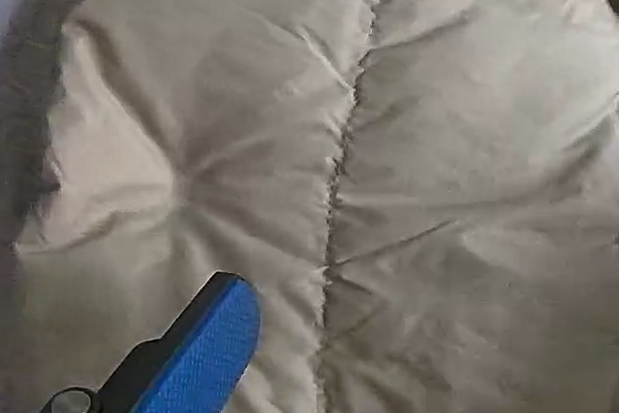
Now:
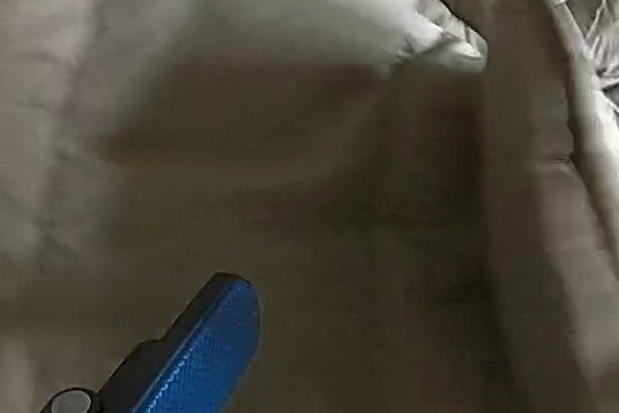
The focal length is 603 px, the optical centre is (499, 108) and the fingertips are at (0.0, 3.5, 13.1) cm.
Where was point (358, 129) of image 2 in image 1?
[597, 159]
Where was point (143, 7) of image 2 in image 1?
[394, 76]
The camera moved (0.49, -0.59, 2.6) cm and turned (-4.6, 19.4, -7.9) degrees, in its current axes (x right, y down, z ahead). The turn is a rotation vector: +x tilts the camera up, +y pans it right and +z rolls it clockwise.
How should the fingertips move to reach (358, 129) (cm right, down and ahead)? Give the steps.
Match in image 1: (597, 159)
Lens distortion: too large to triangulate
Estimated depth ≈ 17.2 cm
Right of the camera = (x - centre x) × depth / focal length = (358 - 499) × 17.2 / 603 = -4.0 cm
Down from the camera = (y - centre y) × depth / focal length = (129 - 108) × 17.2 / 603 = 0.6 cm
From the fingertips = (right, down, depth) - fingertips = (-4.0, 0.6, 17.2) - (0.0, 3.5, 13.1) = (-4.0, -2.9, 4.1) cm
Between the fingers? no
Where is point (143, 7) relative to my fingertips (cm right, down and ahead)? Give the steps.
Match in image 1: (394, 76)
Lens distortion: too large to triangulate
Estimated depth ≈ 14.1 cm
Right of the camera ≈ -9.6 cm
Down from the camera ≈ -2.7 cm
From the fingertips = (right, down, depth) - fingertips = (-9.6, -2.7, 14.1) - (0.0, 3.5, 13.1) = (-9.6, -6.2, 1.0) cm
Between the fingers? no
